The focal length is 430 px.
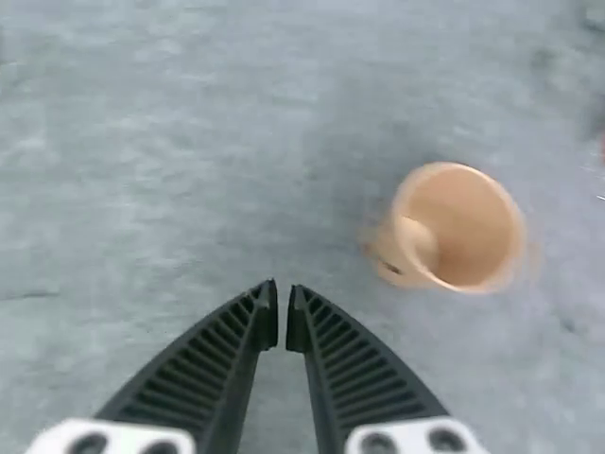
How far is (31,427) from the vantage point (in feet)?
0.86

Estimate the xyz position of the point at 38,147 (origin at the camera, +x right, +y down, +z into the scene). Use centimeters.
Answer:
(-18.3, -5.3, 30.3)

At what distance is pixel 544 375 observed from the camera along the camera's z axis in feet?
1.00

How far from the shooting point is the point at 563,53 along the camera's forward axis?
36.9 centimetres

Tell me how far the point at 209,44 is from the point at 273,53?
0.05 m

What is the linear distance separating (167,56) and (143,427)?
0.31 m

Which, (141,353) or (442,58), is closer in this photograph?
(141,353)

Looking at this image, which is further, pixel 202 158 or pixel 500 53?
pixel 500 53

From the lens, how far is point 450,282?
27.4 cm

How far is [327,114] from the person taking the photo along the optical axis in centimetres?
33.2

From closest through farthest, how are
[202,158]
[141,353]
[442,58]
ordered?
[141,353], [202,158], [442,58]

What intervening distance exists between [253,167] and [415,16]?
0.19 metres

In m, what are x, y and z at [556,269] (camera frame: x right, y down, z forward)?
(0.194, 0.035, 0.325)

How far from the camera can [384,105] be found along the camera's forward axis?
13.38 inches

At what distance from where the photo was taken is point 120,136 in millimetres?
310

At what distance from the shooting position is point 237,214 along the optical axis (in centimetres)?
30.4

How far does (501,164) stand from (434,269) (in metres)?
0.10

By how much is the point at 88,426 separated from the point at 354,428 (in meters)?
0.05

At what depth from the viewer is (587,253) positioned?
33.0cm

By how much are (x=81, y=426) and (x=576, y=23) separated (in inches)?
18.42

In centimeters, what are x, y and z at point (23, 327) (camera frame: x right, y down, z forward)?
(-17.6, 6.7, 27.5)

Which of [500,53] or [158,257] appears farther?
[500,53]

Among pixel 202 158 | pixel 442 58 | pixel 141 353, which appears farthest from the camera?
pixel 442 58
